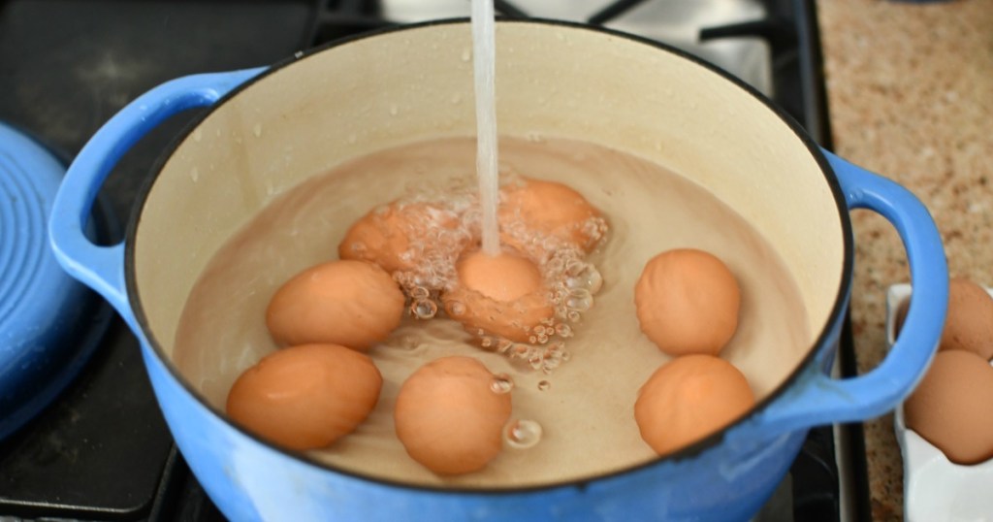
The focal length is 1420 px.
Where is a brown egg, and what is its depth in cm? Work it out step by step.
Position in the image: (304, 396)
Edges: (228, 409), (380, 382)
Size in the image = √((380 - 228)² + (409 - 382)²) = 154 px
Real size ≈ 5.8 cm
Depth = focal length × real size / size in the image = 1420 × 5.8 / 154 = 53.5 cm
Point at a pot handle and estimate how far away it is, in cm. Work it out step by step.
Position in the image: (915, 328)
Edges: (842, 422), (915, 199)
Size in the image = √((915 - 842)² + (422 - 199)²) = 235 px
Real size ≈ 7.5 cm
Depth = focal length × real size / size in the image = 1420 × 7.5 / 235 = 45.3 cm
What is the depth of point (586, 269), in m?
0.627
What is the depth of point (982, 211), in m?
0.700
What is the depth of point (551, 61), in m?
0.637
